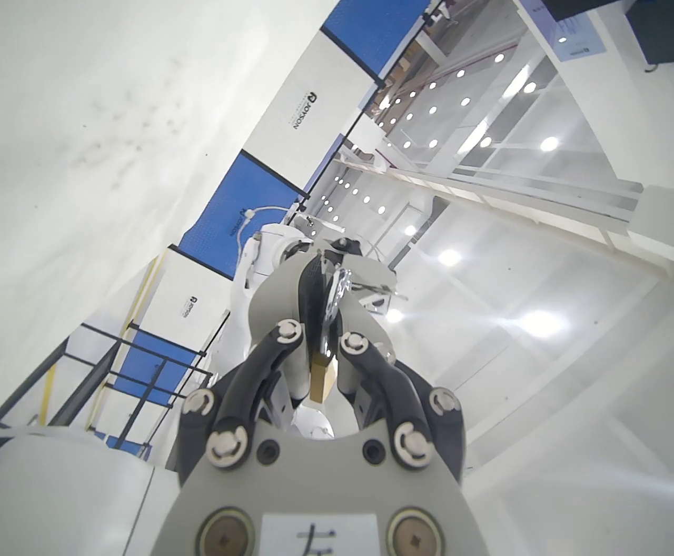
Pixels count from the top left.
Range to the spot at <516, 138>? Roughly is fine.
800 centimetres
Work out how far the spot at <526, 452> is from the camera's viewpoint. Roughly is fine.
571 centimetres
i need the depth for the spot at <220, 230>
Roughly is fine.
323 centimetres
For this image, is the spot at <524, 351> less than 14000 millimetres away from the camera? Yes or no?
yes
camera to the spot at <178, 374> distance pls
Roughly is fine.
458 centimetres
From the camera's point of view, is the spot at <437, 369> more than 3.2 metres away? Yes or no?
yes
